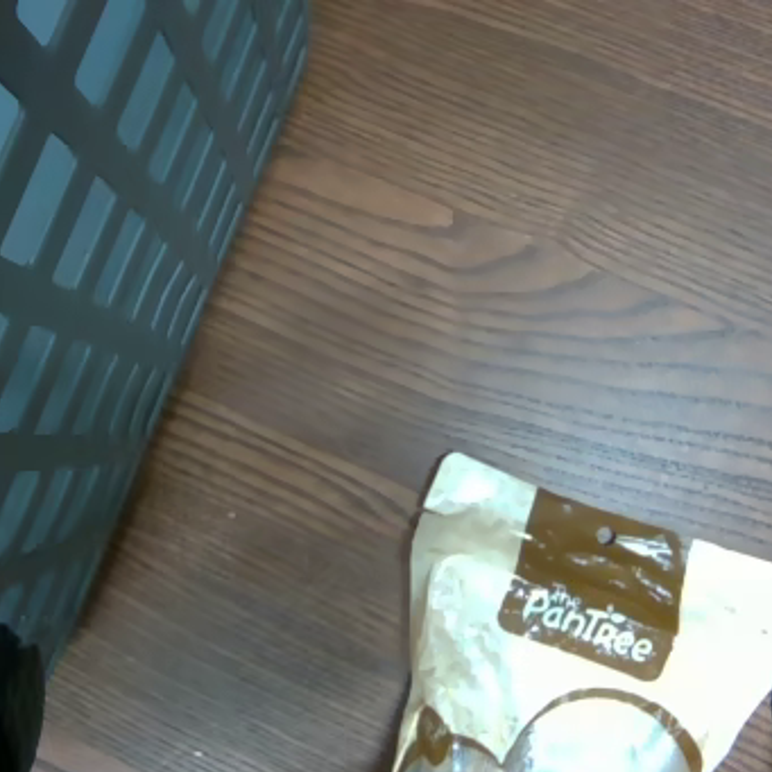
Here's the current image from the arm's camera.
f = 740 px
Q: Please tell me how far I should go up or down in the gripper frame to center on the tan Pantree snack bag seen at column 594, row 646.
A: down: 14.6 cm
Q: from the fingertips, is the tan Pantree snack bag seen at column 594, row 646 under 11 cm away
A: no
